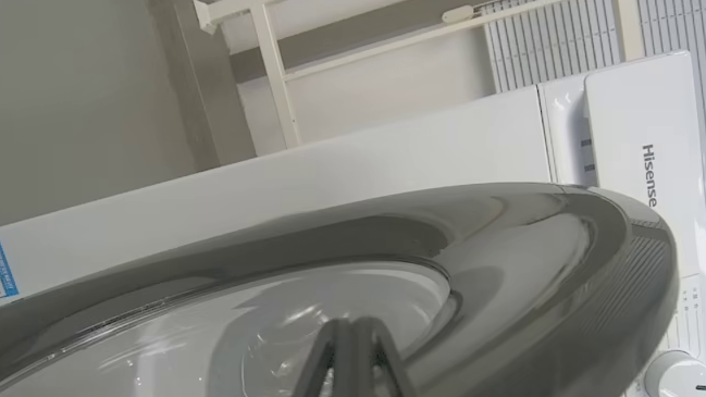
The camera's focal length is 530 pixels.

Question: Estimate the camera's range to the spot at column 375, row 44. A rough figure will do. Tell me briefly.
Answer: 4 ft.

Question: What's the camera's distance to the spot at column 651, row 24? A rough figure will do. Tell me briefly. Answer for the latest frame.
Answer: Roughly 4 ft.

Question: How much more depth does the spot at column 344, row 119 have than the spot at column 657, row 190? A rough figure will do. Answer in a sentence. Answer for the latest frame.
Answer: It's 3 ft deeper.

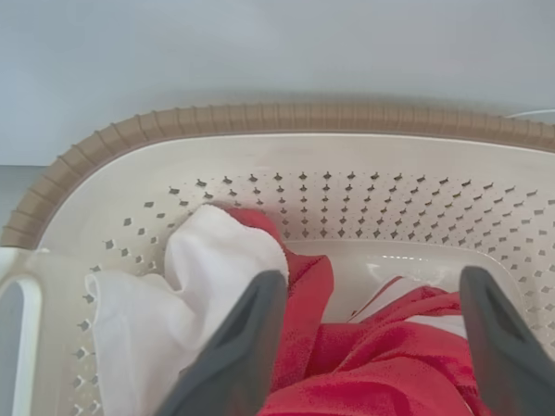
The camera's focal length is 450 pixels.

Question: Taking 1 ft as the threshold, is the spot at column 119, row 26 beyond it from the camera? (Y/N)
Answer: N.

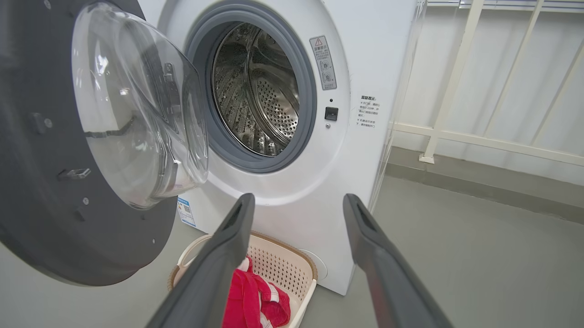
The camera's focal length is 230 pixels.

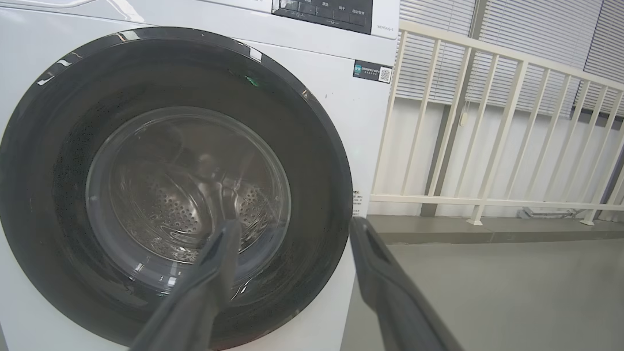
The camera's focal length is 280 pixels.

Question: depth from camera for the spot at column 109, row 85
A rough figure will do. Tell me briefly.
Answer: Close to 1 ft.

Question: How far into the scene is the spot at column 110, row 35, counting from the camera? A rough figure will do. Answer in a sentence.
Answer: The depth is 1 ft.

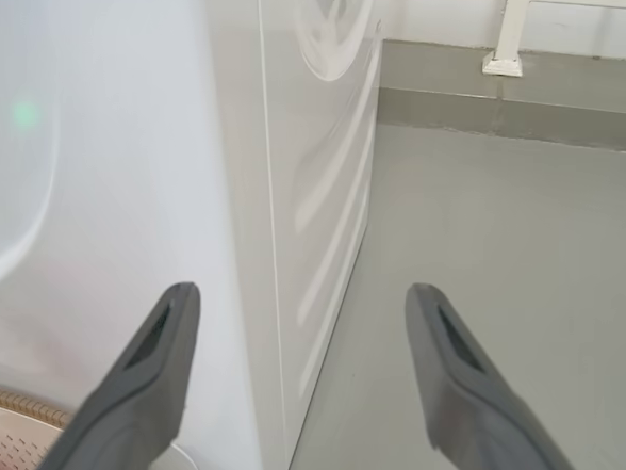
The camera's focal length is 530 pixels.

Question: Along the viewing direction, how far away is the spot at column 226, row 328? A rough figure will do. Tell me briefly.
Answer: Estimated at 1 ft.

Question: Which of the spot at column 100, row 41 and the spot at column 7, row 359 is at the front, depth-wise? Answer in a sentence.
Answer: That's the spot at column 100, row 41.

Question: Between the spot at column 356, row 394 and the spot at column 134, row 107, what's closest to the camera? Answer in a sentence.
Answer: That would be the spot at column 134, row 107.

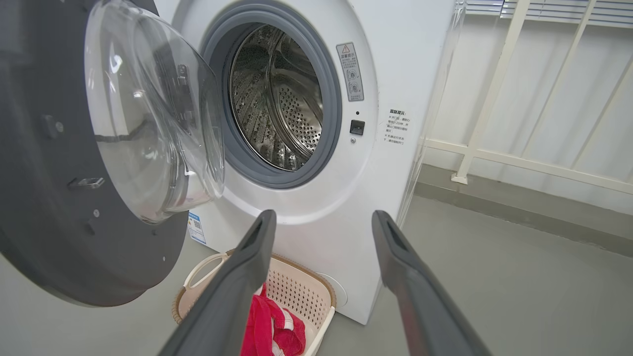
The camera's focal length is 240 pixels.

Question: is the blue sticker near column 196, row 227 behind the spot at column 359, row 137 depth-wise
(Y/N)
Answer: Y.

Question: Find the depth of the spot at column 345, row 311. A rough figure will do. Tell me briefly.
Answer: About 2 ft from the camera.

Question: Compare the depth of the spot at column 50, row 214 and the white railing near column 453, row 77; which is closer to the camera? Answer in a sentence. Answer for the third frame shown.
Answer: Pretty sure it's the spot at column 50, row 214.

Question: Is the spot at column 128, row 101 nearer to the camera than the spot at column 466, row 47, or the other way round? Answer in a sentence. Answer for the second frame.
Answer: It looks like the spot at column 466, row 47 is nearer.

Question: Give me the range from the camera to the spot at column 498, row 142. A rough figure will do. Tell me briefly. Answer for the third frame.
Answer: 3 ft.

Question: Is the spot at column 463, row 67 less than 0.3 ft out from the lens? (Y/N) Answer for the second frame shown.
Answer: N.

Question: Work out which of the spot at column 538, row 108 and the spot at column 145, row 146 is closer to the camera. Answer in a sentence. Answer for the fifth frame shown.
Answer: The spot at column 145, row 146 is nearer.

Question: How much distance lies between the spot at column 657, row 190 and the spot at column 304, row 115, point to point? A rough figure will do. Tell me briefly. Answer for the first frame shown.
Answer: Straight line: 3 ft.

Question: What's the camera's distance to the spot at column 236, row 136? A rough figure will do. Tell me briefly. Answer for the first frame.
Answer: 4 ft, roughly.

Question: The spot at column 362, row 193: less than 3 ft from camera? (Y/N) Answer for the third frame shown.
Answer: Y.

